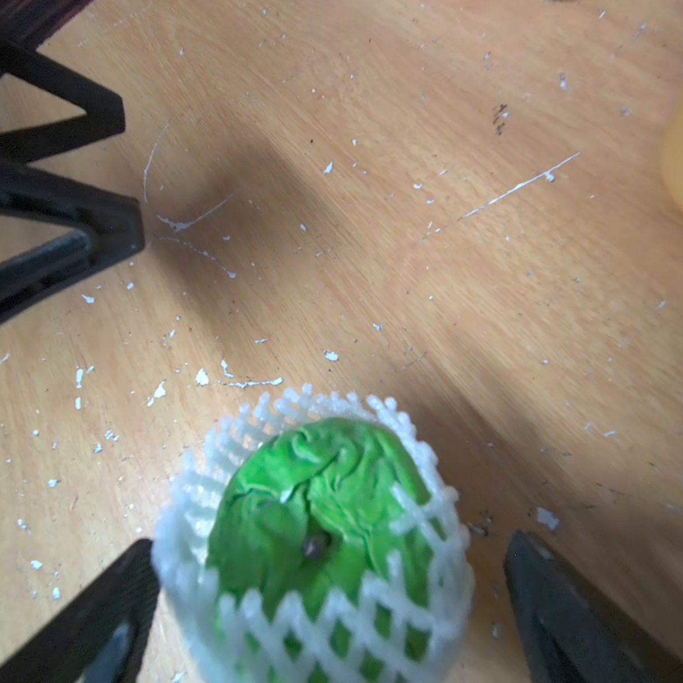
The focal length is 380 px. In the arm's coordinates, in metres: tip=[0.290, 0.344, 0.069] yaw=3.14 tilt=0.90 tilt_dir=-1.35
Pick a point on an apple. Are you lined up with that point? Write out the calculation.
Apple: at (305, 502)
Where the gripper would land if lowered straight down: (329, 555)
Error right in the image ≈ -0.004 m
Error up in the image ≈ 0.011 m
Image right, in the arm's axes = (cos(yaw), sin(yaw)) = (cos(3.14), sin(3.14)) = (-1.000, 0.002)
Image up, in the arm's axes = (-sin(yaw), cos(yaw)) = (-0.002, -1.000)
Move = error right × image right + error up × image up = -0.004 × (-1.000, 0.002) + 0.011 × (-0.002, -1.000) = (0.004, -0.011) m
Goal = tip + move = (0.290, 0.344) + (0.004, -0.011) = (0.294, 0.333) m
Length of the move = √(0.004² + (-0.011)²) = 0.012 m
Lined up (within 0.02 m)? 0.012 < 0.02, so yes
